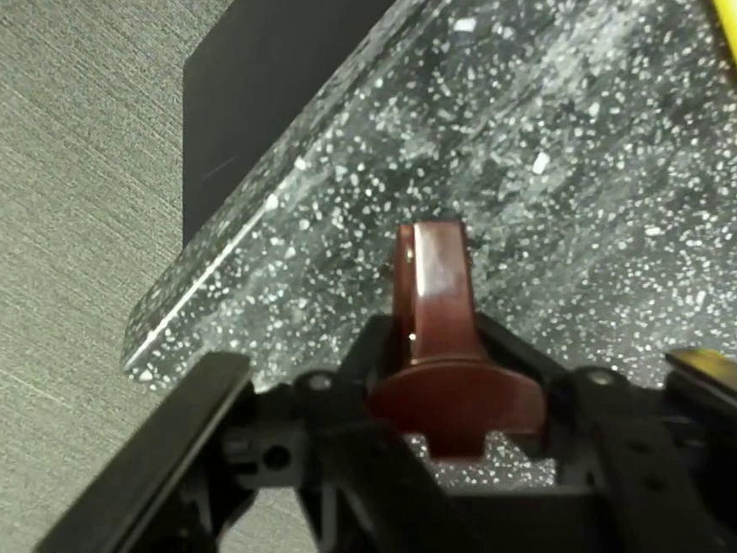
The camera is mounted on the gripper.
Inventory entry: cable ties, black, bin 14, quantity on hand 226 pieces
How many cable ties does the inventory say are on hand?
The inventory lists 226 pieces on hand.
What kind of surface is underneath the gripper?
A dark countertop with white speckles
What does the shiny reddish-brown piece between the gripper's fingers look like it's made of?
It looks like it's made of glossy plastic.
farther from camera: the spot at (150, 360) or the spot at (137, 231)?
the spot at (137, 231)
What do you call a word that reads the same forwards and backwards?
A word that reads the same in both directions is called a palindrome.
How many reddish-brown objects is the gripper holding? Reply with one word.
One
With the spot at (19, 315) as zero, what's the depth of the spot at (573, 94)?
-858 millimeters
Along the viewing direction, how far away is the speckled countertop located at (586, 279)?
213 millimeters
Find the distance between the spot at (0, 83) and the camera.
898 millimeters
